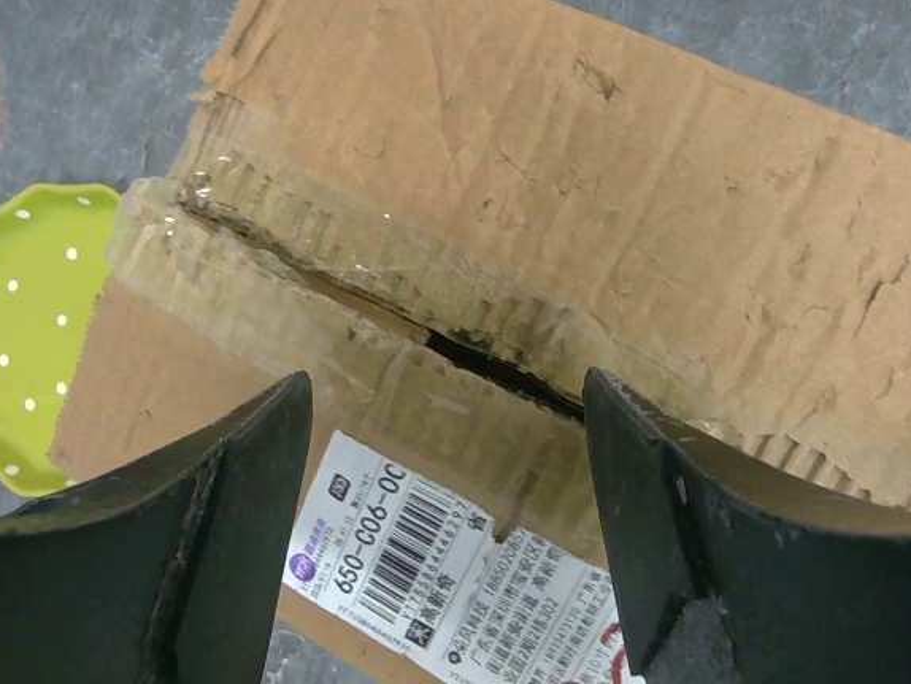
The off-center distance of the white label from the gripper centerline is 1.5 centimetres left.
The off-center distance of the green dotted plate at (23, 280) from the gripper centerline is 27.9 centimetres left.
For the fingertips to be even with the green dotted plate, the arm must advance 18.9 centimetres.
